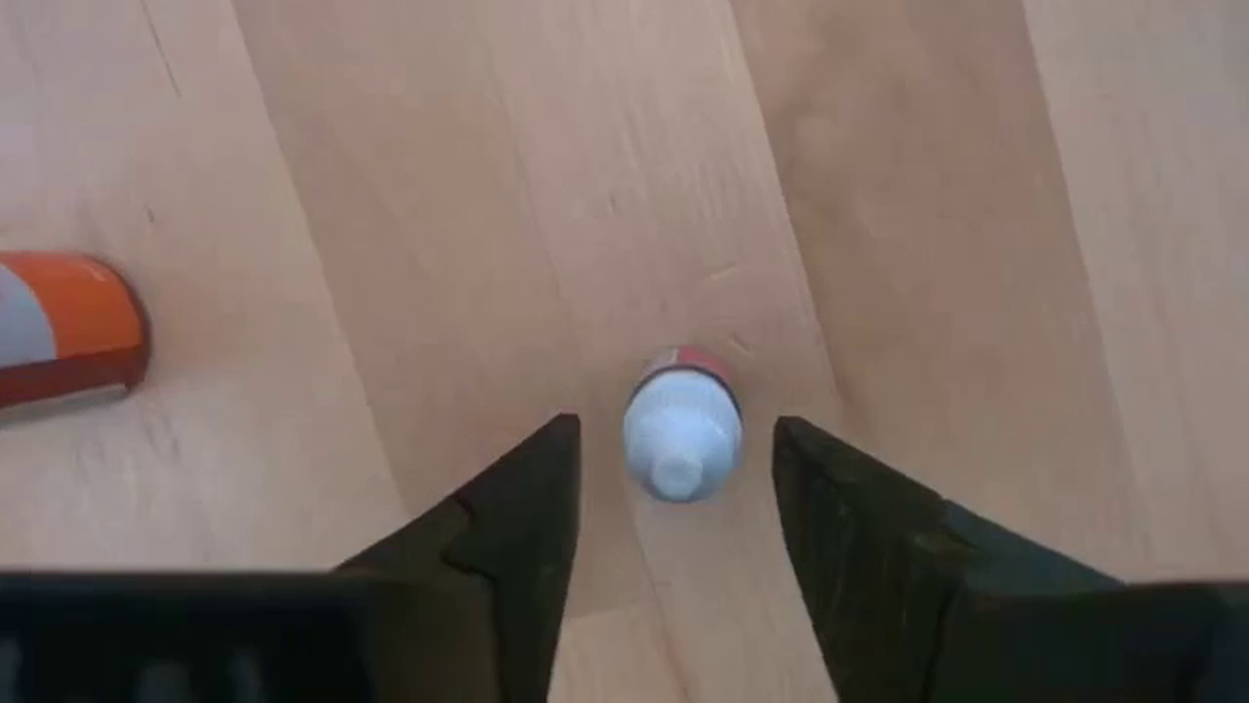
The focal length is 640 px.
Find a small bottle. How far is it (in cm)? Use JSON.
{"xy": [684, 416], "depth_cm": 9.0}
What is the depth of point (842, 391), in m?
0.12
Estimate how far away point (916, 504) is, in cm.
7.3
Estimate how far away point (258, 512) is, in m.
0.14
